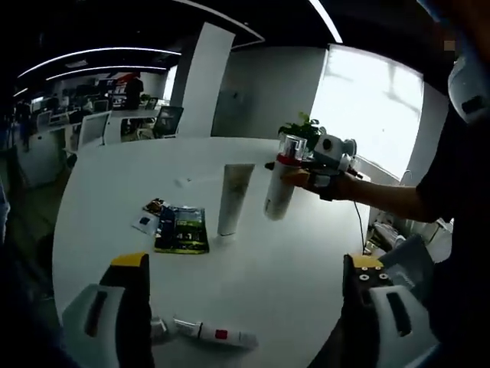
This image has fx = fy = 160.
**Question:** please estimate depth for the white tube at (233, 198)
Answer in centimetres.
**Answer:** 28.5 centimetres

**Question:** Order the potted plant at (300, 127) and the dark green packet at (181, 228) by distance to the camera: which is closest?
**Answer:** the dark green packet

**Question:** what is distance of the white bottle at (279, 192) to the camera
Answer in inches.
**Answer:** 11.2 inches

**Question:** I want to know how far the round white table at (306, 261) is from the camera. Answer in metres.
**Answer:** 0.337 metres

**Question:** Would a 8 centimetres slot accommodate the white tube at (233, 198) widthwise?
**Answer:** yep

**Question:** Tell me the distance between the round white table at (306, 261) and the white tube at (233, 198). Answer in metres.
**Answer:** 0.235 metres

